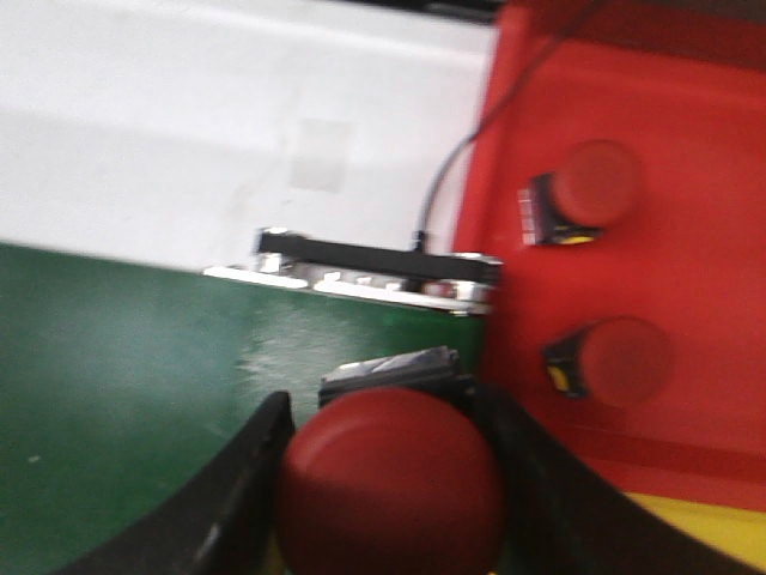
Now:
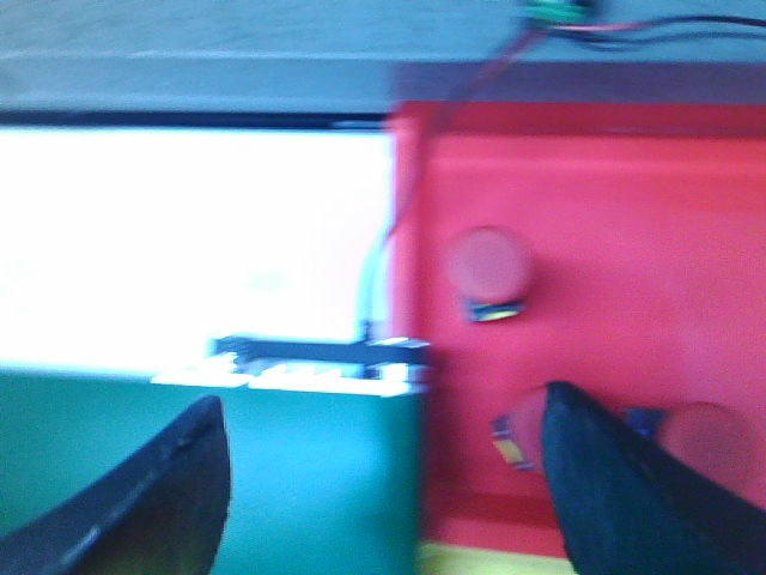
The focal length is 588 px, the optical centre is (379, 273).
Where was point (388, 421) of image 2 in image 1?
[463, 339]
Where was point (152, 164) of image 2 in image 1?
[191, 26]
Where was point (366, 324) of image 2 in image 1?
[420, 236]
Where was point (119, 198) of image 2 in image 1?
[151, 62]
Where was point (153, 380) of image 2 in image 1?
[206, 271]
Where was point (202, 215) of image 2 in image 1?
[247, 93]
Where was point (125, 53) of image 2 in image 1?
out of view
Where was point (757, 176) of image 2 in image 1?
out of view
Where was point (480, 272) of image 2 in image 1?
[584, 189]
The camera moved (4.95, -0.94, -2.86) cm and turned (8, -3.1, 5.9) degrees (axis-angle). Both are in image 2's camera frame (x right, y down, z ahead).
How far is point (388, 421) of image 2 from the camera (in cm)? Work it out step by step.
In image 1: (463, 339)
Lens distortion: small
Corrected for the turn = (463, 339) rotated by (-8, 3.1, -5.9) degrees = (509, 414)
Parallax in x = 509 - 388 = 121 px
Pixels from centre = 509 - 379 = 130 px
Depth = (focal length * move right - pixels from centre * move ahead) / parallax = (588 * 4.95 - 130 * (-2.86)) / 121 = (2910.6 - (-371.8)) / 121 = 3282.4 / 121 = 27.1 cm
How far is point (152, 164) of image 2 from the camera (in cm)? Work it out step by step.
In image 1: (191, 26)
Lens distortion: small
Corrected for the turn = (191, 26) rotated by (-8, 3.1, -5.9) degrees = (214, 138)
Parallax in x = 214 - 152 = 62 px
Pixels from centre = 214 - 379 = -165 px
Depth = (focal length * move right - pixels from centre * move ahead) / parallax = (588 * 4.95 - (-165) * (-2.86)) / 62 = (2910.6 - 471.9) / 62 = 2438.7 / 62 = 39.3 cm
